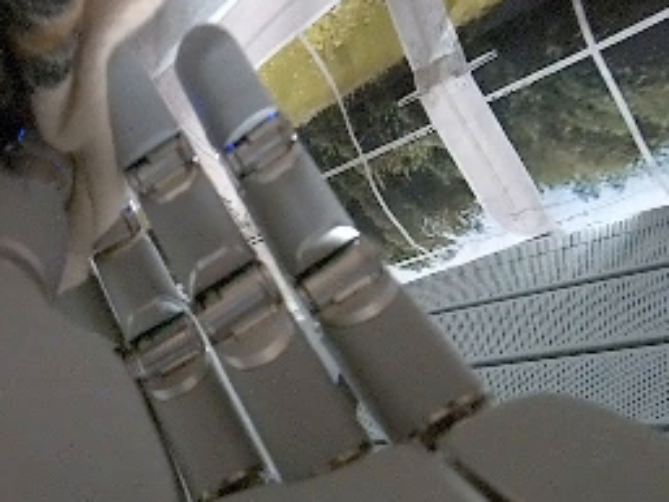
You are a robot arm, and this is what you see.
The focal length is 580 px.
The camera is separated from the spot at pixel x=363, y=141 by 0.613 meters.
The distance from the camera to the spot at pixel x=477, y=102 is 0.549 meters.
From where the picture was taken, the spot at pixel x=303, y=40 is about 0.589 meters away.
